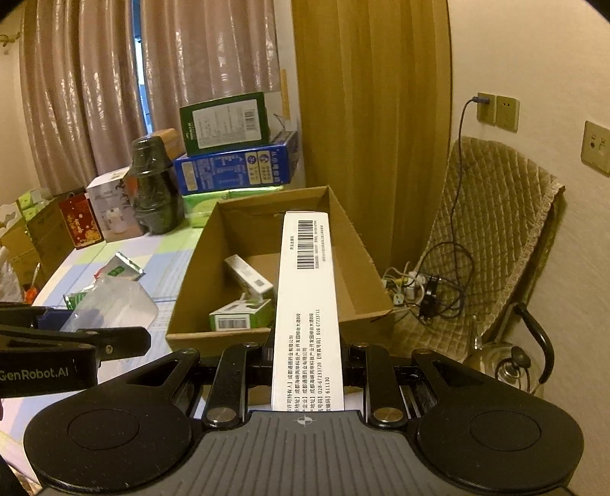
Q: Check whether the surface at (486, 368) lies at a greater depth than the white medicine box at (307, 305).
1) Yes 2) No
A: 1) Yes
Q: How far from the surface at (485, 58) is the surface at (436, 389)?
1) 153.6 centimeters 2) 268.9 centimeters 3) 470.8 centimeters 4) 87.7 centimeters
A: 4) 87.7 centimeters
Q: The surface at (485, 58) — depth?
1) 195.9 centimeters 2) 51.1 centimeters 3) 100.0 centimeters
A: 2) 51.1 centimeters
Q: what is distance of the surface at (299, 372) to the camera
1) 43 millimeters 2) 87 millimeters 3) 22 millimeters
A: 2) 87 millimeters
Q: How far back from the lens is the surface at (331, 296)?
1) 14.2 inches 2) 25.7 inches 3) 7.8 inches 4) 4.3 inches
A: 4) 4.3 inches
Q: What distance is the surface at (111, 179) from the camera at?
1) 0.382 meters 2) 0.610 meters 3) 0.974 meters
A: 2) 0.610 meters
